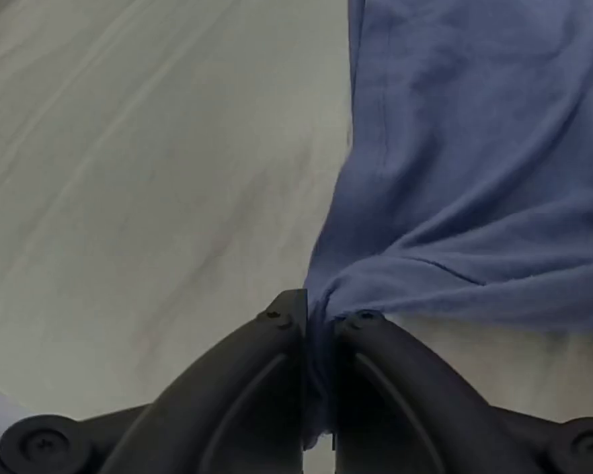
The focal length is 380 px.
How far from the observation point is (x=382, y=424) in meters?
0.077

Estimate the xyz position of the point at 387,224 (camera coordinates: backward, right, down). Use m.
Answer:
(-0.169, 0.041, -0.005)

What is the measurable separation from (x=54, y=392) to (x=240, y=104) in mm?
192

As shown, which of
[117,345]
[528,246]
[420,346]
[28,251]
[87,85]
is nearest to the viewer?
[420,346]

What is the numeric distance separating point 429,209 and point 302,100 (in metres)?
0.097

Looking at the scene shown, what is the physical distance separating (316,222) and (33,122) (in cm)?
21.9

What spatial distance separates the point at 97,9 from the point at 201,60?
146mm

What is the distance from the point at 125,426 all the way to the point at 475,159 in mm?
181

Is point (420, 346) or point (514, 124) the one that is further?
point (514, 124)

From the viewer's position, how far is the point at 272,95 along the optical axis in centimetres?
21.3

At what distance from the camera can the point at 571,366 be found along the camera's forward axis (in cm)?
14.5

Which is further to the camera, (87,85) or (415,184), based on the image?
(87,85)

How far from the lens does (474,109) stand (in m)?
0.188

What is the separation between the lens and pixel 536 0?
206mm

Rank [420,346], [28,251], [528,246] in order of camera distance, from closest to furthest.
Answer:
[420,346], [528,246], [28,251]

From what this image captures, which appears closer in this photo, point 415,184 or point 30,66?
point 415,184

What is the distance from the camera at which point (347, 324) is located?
0.306ft

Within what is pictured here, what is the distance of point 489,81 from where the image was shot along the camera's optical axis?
0.193 metres

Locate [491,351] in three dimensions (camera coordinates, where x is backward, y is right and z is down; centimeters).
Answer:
(-15.4, 8.4, 5.5)

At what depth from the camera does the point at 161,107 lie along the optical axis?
0.220 meters

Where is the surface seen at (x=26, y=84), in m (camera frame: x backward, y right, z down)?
(-0.248, -0.227, -0.108)

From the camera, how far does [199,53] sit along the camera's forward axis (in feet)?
0.763

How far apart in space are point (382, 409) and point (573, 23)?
0.283 m
